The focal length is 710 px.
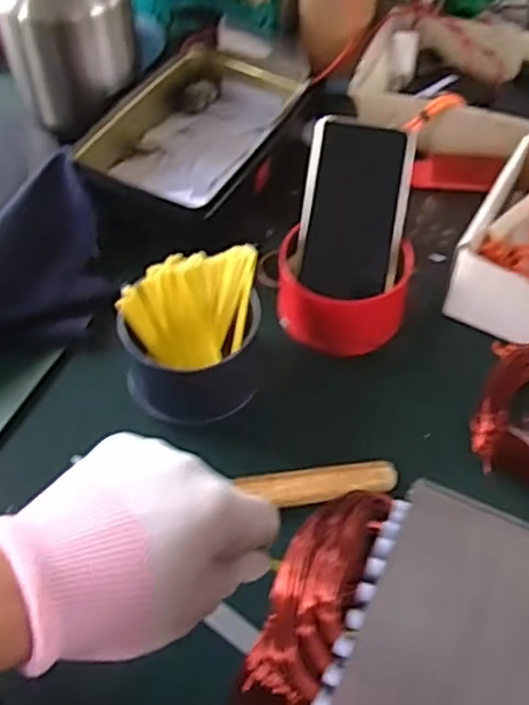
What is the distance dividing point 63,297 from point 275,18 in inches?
17.02

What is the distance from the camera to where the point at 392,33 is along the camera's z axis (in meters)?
0.75

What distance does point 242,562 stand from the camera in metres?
0.34

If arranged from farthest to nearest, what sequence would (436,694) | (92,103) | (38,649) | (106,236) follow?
(92,103), (106,236), (38,649), (436,694)

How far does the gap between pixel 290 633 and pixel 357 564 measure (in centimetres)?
3.7

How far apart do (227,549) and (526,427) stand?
11.27 inches

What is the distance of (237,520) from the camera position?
12.38 inches

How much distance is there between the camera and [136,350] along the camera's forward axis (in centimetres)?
50.0

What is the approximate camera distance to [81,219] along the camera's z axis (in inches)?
23.63

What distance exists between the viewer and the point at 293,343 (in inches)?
21.78

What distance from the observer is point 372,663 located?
0.25 meters

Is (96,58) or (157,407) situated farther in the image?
(96,58)

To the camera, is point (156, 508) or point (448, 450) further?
point (448, 450)

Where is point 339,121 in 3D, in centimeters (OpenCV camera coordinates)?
(6.0, -18.5, 55.7)

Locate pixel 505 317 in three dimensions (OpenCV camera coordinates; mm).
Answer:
(191, -28, 546)

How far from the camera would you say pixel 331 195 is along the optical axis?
560mm

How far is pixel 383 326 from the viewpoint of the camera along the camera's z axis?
1.859ft

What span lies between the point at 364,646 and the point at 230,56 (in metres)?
0.63

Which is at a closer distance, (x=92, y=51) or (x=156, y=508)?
(x=156, y=508)

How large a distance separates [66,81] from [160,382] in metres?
0.32

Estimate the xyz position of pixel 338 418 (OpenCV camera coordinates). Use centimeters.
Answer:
(6.0, 5.3, 57.0)

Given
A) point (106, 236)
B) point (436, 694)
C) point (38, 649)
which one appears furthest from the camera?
point (106, 236)
